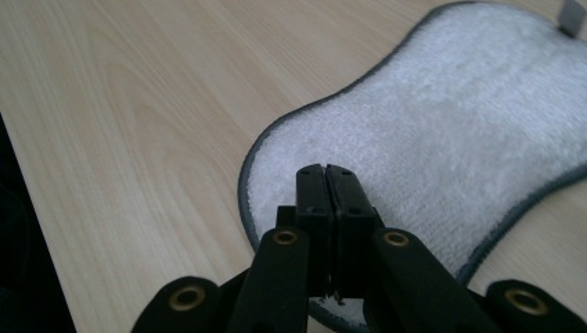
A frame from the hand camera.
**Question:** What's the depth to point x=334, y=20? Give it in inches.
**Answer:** 6.9 in

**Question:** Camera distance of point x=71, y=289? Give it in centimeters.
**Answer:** 13.2 cm

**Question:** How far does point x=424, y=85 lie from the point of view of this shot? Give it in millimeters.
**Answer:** 150 mm

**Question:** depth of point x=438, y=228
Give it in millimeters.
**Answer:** 123 mm

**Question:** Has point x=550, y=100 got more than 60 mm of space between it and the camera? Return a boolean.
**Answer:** true

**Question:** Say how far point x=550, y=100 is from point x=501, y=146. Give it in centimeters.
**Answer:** 3.4 cm

